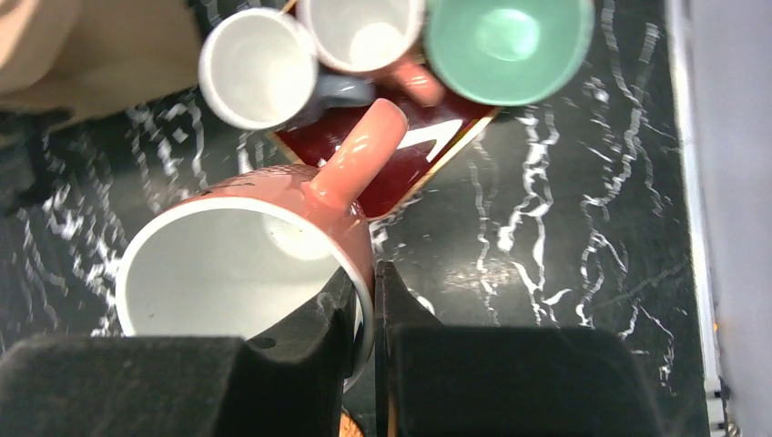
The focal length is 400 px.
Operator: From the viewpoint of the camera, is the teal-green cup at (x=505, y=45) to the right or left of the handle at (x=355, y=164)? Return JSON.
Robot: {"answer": "right"}
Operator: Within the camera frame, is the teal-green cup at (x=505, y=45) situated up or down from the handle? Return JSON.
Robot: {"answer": "up"}
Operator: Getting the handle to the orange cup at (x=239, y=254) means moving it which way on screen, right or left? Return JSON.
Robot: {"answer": "left"}
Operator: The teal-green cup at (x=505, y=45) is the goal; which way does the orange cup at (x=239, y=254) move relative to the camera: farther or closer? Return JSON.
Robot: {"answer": "farther"}
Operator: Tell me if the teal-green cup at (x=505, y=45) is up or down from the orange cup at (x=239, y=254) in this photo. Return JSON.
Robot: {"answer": "up"}
